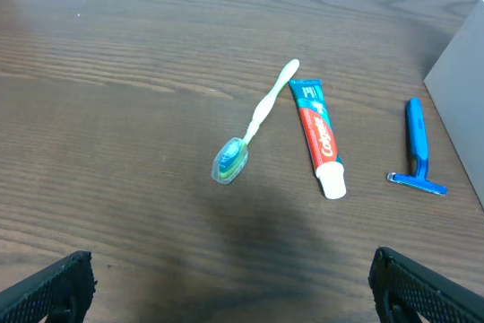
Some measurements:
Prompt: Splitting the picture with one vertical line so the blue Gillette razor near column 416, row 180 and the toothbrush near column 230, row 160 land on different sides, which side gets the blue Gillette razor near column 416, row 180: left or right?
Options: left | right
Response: right

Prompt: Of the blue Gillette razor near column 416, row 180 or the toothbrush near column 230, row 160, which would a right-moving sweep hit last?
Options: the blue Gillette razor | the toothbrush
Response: the blue Gillette razor

